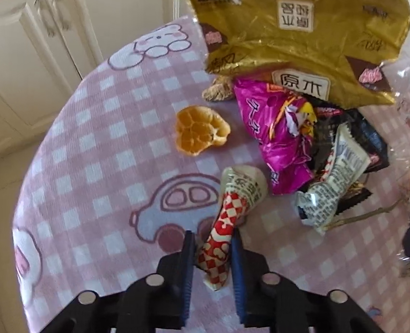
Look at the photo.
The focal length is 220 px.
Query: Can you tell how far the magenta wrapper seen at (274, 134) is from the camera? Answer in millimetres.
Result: Estimated at 122 mm.
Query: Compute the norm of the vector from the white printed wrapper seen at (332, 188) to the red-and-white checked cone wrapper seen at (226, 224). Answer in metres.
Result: Approximately 0.066 m.
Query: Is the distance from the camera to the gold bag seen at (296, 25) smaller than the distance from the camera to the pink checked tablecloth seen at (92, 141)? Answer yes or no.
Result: yes
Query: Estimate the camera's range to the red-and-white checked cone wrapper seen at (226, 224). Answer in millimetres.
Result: Its depth is about 112 mm.
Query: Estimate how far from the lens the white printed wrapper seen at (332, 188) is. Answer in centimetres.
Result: Around 11.6 cm.
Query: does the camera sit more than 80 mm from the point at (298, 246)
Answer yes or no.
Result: yes
